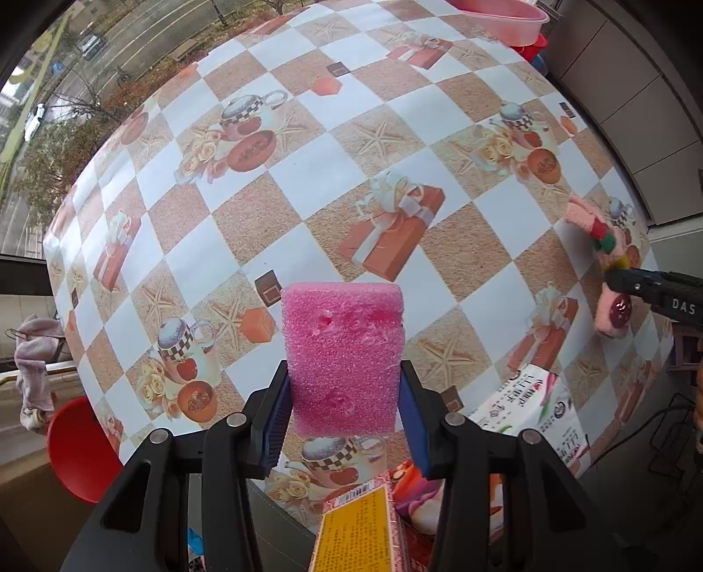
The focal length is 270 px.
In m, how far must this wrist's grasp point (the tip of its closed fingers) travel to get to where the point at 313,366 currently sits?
0.031

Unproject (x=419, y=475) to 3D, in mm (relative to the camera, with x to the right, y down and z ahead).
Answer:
(57, 132, 168)

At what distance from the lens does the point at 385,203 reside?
21.1 cm

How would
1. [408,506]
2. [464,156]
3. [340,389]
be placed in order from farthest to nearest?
[464,156] → [408,506] → [340,389]

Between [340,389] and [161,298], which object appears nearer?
[340,389]

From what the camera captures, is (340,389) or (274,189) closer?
(340,389)

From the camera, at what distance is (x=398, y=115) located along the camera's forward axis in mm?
210

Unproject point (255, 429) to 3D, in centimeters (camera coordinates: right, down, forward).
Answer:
(-2.7, 3.9, 7.3)

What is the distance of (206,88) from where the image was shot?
0.715 feet

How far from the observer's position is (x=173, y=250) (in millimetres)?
223

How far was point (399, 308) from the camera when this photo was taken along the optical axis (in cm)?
10.2

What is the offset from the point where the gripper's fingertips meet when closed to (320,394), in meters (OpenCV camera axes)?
(-0.010, 0.004, -0.024)

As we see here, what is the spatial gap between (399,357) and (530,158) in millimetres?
259

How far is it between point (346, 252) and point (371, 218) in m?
0.035

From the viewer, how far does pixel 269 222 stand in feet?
0.712

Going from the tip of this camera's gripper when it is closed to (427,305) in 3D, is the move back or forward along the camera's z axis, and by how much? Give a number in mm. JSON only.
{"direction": "forward", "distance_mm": 77}

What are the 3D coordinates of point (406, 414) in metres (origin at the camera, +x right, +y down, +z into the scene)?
(0.023, 0.044, 0.095)

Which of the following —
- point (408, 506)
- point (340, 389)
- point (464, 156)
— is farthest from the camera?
point (464, 156)

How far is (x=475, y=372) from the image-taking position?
0.667 ft

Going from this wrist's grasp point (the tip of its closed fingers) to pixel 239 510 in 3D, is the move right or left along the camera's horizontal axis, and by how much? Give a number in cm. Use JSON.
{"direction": "left", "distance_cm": 2.3}

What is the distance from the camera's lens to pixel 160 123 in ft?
0.725

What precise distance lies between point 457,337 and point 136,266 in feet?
1.056

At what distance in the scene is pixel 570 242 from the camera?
0.647ft

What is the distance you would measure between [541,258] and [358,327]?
0.686 ft

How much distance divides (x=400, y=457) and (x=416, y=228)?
198 millimetres

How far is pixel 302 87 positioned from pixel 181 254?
21.1 cm
